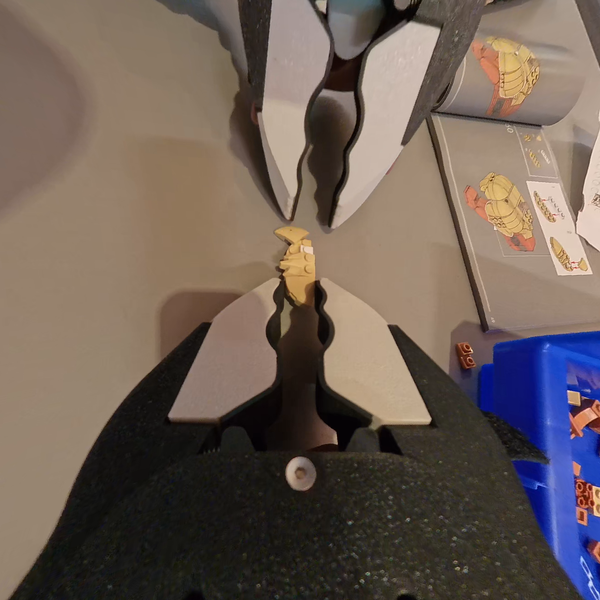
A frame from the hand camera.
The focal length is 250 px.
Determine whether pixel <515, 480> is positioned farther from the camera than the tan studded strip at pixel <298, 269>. No.
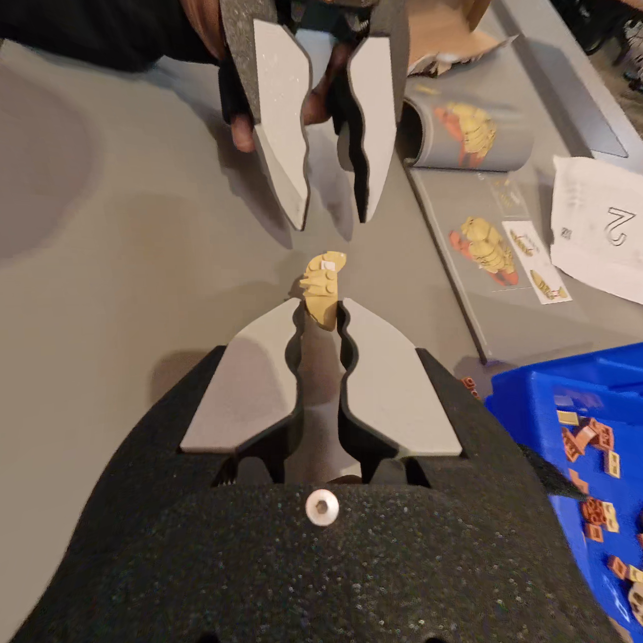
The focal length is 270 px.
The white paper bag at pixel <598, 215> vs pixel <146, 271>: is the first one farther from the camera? Yes.
